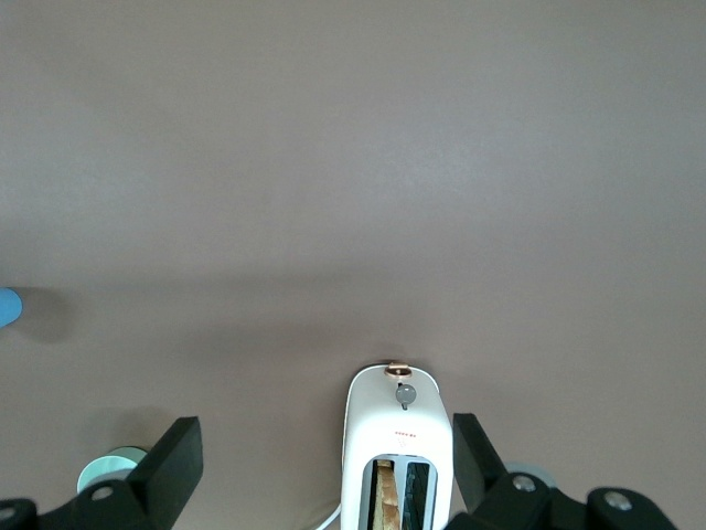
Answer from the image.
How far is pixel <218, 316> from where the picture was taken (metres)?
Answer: ~0.656m
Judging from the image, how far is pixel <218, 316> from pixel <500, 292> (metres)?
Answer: ~0.428m
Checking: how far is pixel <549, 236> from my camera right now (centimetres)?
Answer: ~62.0cm
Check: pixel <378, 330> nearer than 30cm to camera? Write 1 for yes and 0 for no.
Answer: 0
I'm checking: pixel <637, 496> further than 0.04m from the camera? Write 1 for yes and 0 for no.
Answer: 1
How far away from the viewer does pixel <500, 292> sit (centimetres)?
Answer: ~63.5cm
